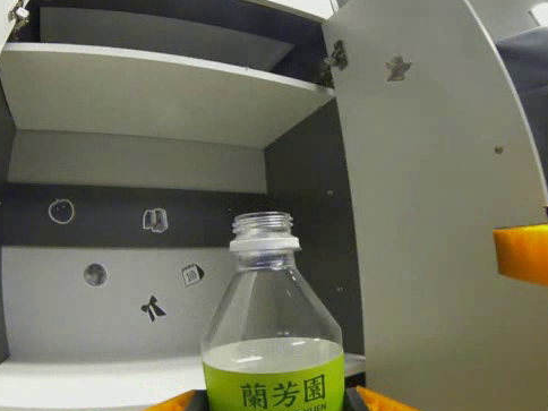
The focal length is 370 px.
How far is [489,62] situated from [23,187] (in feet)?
2.256

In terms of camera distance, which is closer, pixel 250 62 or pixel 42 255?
pixel 42 255

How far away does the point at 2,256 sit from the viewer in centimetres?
46.4

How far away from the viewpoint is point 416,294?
14.74 inches

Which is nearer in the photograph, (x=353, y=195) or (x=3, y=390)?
(x=3, y=390)

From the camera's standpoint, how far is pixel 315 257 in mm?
568

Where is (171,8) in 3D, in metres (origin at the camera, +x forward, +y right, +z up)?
(0.493, -0.165, 0.366)

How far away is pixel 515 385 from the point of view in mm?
247

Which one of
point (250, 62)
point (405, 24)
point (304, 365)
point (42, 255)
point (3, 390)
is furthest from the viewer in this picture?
point (250, 62)

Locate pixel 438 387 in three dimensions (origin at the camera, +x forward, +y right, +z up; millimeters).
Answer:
(324, 184, -227)

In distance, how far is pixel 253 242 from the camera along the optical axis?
0.136 m

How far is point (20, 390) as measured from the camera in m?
0.285

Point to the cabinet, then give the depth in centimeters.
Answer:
[162, 92], 49.8 centimeters

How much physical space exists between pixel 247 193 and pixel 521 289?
0.535 meters

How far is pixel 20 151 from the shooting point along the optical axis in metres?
0.517

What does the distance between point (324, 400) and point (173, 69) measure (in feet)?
1.524

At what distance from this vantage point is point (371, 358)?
42.1 cm

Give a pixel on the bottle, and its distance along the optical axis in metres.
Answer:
[275,397], 0.106 metres

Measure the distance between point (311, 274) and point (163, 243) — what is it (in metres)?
0.262
